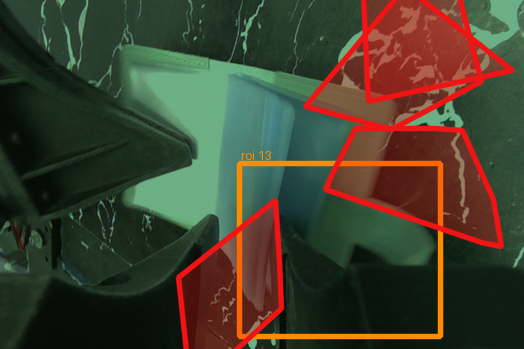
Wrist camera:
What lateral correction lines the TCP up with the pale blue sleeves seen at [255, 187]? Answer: 7mm to the right or so.
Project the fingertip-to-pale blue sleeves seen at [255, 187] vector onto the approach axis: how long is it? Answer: 14mm ahead.
